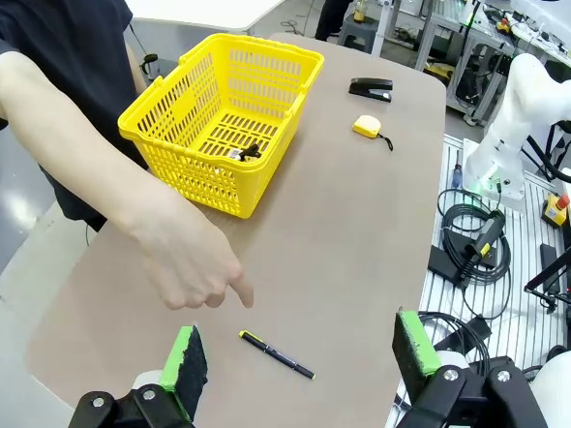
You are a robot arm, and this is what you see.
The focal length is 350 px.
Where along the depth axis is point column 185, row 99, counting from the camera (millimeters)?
Roughly 655 millimeters from the viewpoint.
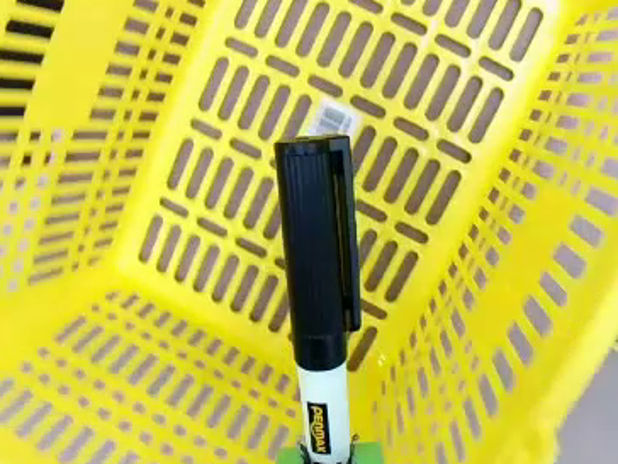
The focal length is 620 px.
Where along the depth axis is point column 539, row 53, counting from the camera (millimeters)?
Roughly 327 millimeters from the viewpoint.
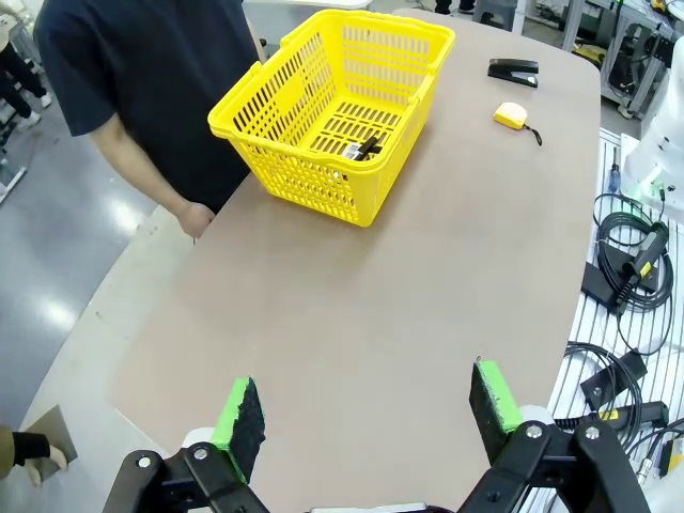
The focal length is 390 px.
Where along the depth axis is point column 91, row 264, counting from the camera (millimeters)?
Roughly 1768 millimeters from the viewpoint.
